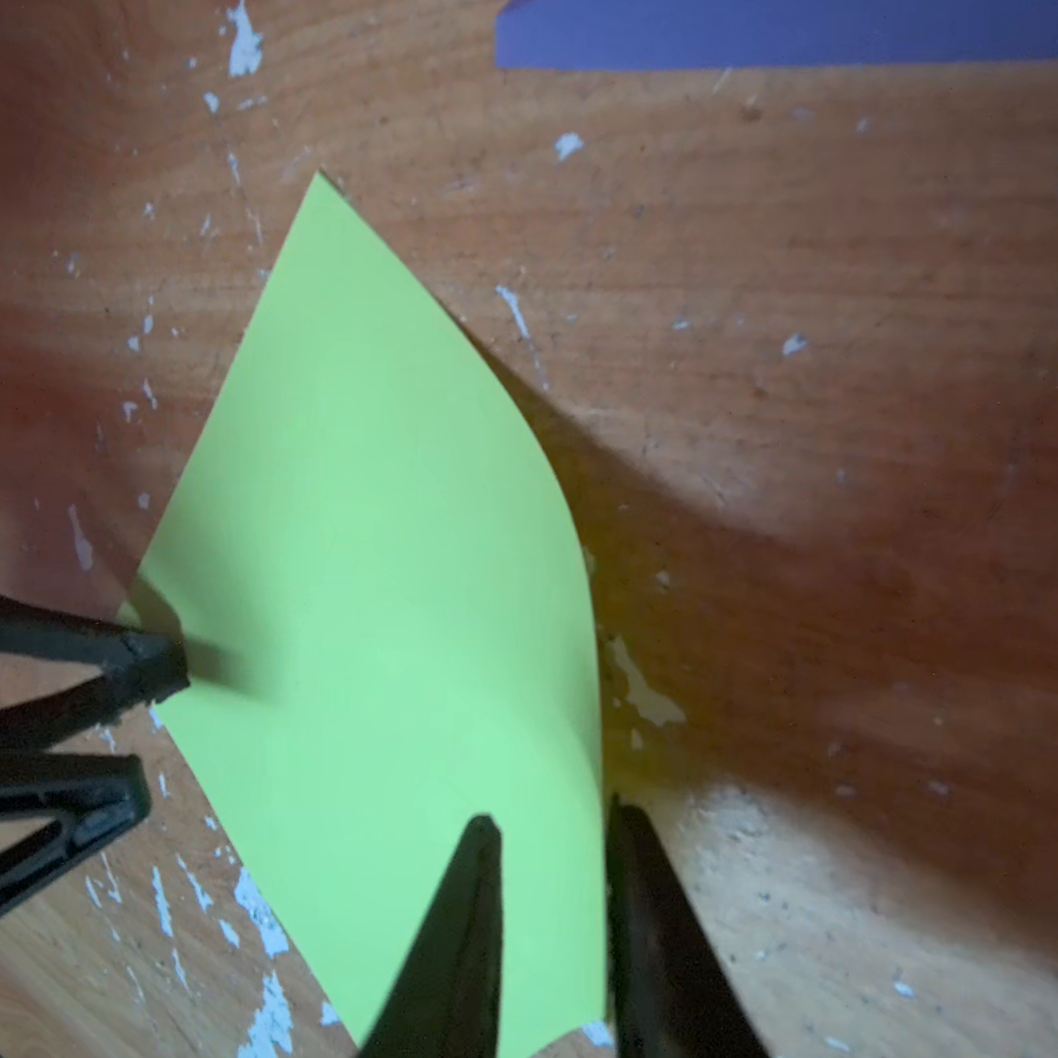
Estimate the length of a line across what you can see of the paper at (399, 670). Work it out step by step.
Physical span ≈ 14.8 cm
Edge pixels: (230, 368), (594, 1018)
Span in pixels = √((594 - 230)² + (1018 - 368)²) = 745 px
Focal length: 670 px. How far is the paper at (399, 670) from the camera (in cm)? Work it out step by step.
Depth = focal length · physical span / span in pixels = 670 · 14.8 / 745 = 13.3 cm
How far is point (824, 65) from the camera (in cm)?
9.0
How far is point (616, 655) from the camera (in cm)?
11.6
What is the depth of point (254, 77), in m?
0.141
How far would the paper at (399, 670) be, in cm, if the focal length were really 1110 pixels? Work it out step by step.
Depth = focal length · physical span / span in pixels = 1110 · 14.8 / 745 = 22.1 cm
